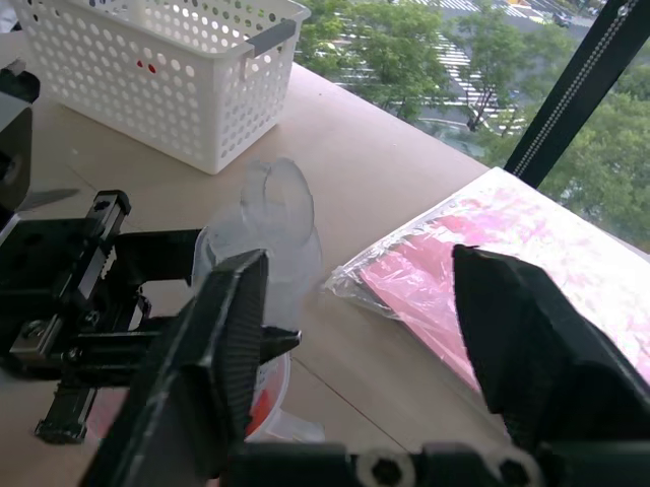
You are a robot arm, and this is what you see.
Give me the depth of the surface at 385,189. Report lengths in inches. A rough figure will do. 20 inches
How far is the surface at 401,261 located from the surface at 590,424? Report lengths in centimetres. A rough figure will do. 34 centimetres
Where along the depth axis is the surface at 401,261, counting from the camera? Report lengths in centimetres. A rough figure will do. 40 centimetres
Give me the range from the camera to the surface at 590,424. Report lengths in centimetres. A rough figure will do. 6 centimetres
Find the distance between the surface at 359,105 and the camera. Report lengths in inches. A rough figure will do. 25 inches
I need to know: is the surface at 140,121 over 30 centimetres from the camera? Yes
